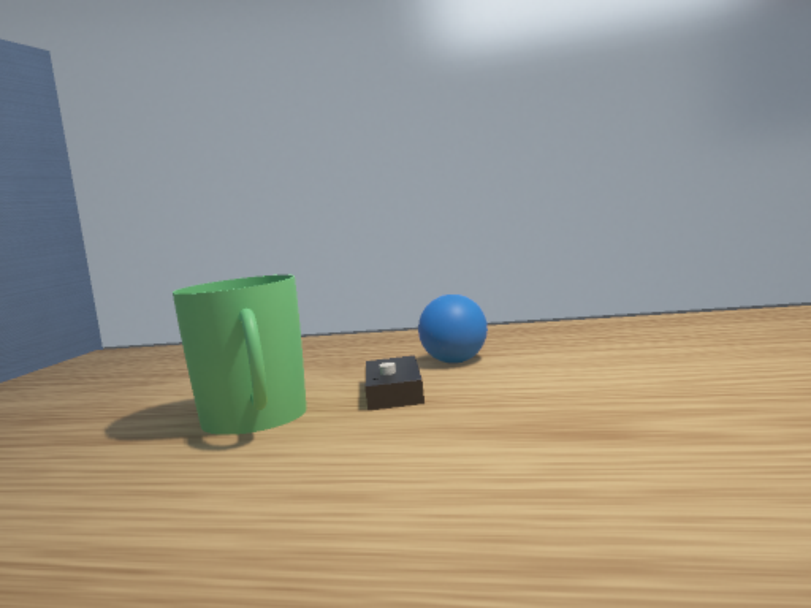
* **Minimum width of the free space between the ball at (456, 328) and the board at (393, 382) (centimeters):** 2.3 cm
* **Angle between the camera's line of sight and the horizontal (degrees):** 8°
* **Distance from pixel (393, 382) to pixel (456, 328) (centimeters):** 11.2 cm
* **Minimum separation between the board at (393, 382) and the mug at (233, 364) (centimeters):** 4.8 cm
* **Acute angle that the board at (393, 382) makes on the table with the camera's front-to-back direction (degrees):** 2°
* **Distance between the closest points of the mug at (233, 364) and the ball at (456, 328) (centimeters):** 12.5 cm
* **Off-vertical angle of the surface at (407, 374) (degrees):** 89°
